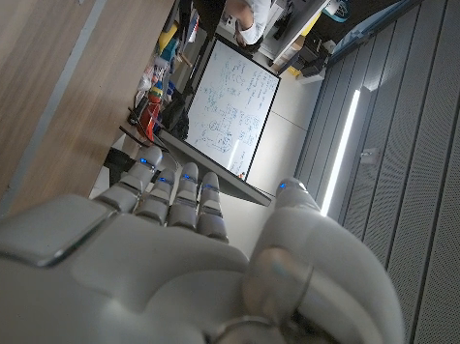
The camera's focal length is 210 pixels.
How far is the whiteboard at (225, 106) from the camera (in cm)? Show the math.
True span ~ 72.6 cm
Endpoints: (194, 95), (264, 121)
Span in the image = sqrt((264 - 194)**2 + (121 - 95)**2) = 75 px
Distance from the camera = focal length * true span / span in the image = 210 * 72.6 / 75 = 203.3 cm
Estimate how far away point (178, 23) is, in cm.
73.9
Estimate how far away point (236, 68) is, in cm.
203.7
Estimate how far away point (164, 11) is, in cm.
47.8
